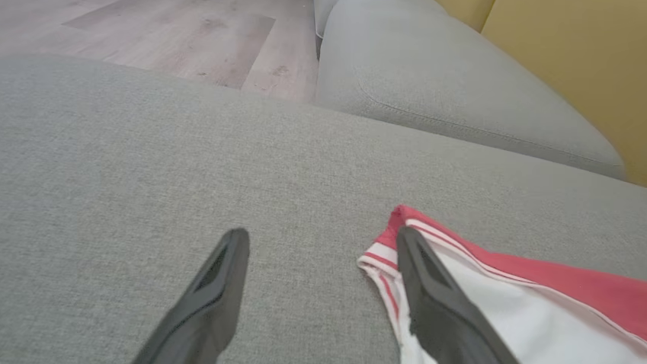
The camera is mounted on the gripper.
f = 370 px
Seen from the camera, the spot at pixel (378, 8) lies at a depth of 1141 millimeters.
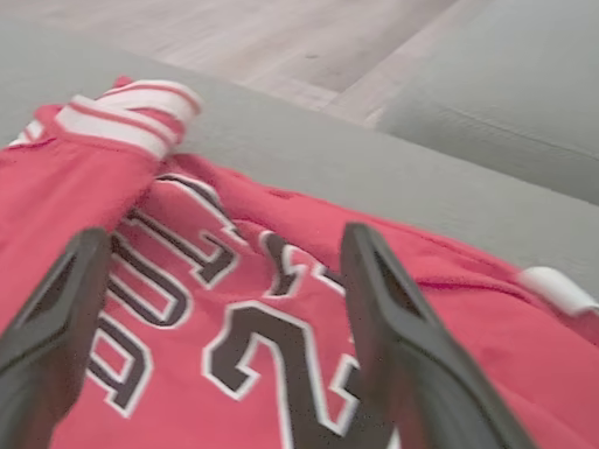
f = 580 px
Seen from the camera, the spot at pixel (280, 412) lies at a depth of 205 millimeters.
